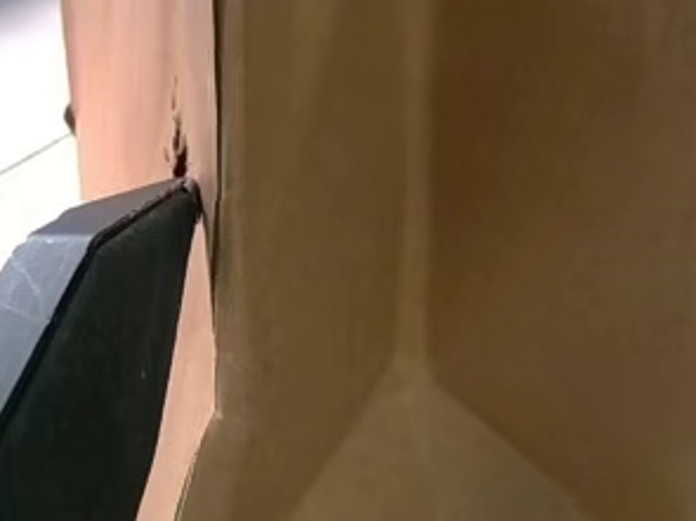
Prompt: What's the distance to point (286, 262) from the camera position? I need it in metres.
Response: 0.105m.

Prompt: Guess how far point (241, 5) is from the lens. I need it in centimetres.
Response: 8.8cm.

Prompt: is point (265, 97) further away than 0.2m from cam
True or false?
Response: False.

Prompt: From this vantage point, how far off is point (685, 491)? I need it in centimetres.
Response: 13.8cm.

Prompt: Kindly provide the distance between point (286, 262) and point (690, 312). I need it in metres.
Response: 0.055m.

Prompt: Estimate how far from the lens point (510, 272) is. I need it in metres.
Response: 0.122m.

